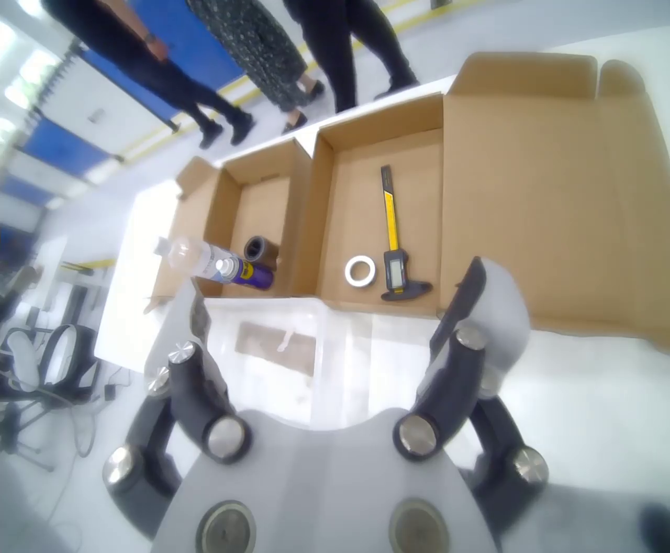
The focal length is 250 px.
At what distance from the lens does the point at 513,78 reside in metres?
0.314

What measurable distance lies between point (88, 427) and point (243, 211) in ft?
8.777

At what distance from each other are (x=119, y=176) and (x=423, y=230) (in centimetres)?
443.8

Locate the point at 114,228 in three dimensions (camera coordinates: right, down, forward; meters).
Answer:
(-2.574, -0.485, 2.950)

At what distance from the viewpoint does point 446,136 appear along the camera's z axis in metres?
0.334

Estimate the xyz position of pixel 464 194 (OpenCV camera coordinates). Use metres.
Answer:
(0.171, -0.092, 0.307)

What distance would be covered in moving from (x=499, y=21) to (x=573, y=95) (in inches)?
66.84

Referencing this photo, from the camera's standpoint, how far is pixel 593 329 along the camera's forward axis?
0.698 ft

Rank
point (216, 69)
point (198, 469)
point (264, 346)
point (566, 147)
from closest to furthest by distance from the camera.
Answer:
point (198, 469), point (566, 147), point (264, 346), point (216, 69)

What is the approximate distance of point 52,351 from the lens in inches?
78.01

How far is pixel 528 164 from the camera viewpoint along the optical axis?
300mm

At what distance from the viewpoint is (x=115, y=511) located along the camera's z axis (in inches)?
61.38

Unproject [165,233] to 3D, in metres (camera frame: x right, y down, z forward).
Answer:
(-0.490, -0.105, 0.752)

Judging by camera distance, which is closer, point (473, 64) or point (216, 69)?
point (473, 64)

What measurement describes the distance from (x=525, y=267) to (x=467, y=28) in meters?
1.955

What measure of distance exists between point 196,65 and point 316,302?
2.975 meters

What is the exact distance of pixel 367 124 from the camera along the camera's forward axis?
0.429 meters

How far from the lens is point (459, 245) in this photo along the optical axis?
11.50 inches

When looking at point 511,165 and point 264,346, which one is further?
point 264,346

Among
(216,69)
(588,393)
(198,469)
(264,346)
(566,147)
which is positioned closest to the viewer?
(198,469)

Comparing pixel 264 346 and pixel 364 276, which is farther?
pixel 264 346

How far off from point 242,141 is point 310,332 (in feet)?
7.245

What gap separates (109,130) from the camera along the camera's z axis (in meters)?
3.082
